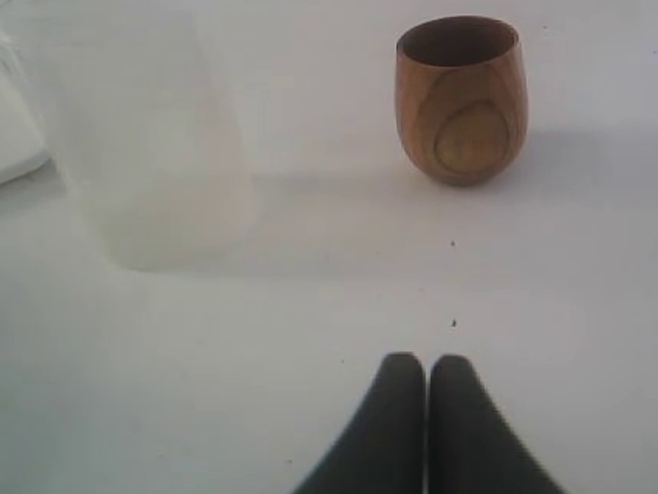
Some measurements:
The span of the brown wooden cup at (460, 98) from edge to edge is 7.8 centimeters.
Along the camera's viewing axis, the frosted translucent cup at (124, 109) is 35.7 centimeters out.
The estimated distance from the frosted translucent cup at (124, 109) to the brown wooden cup at (460, 98) is 17.2 centimeters.
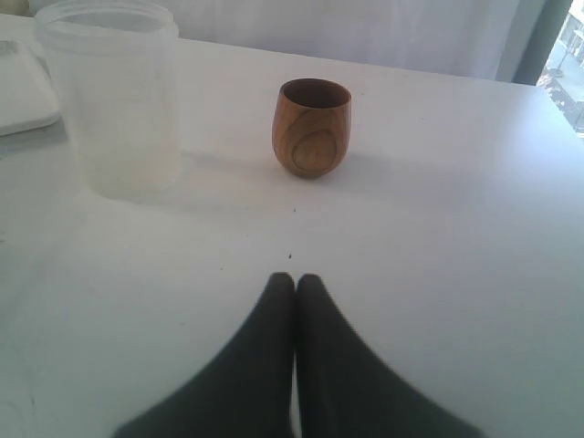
The span of the wooden cup from edge to edge is 7.1 centimeters.
Along the camera's viewing axis, the wooden cup is 38.8 centimeters out.
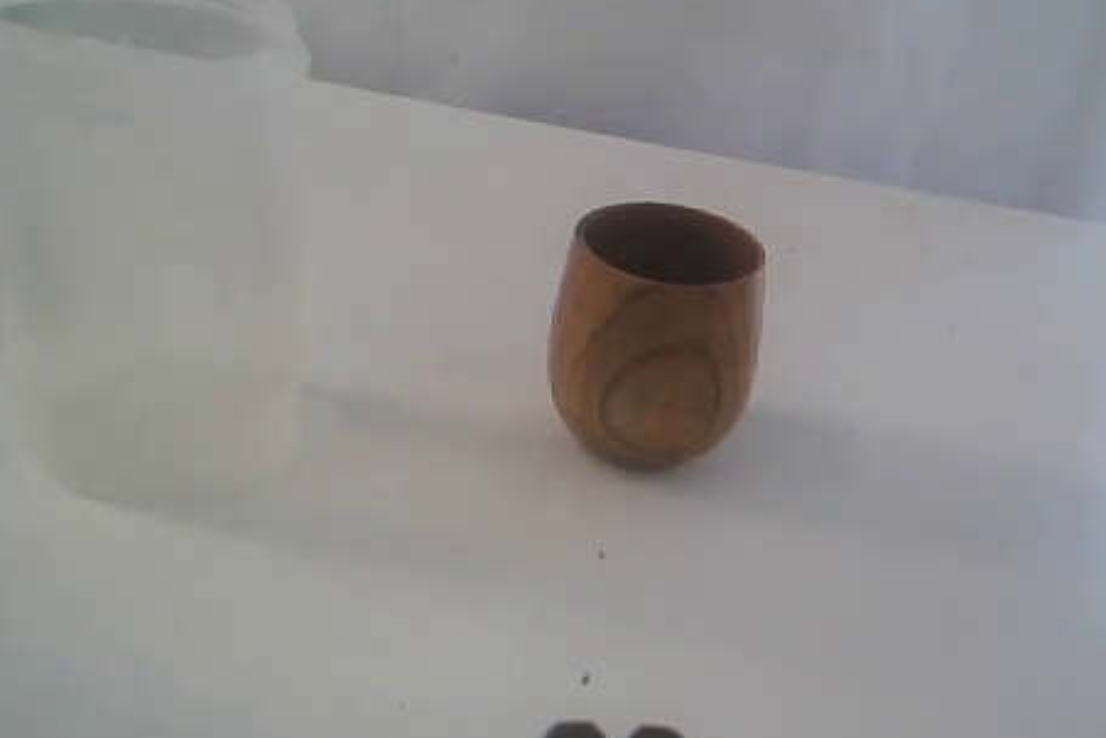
Along the camera's viewing axis, the wooden cup is 38.8 centimeters out.
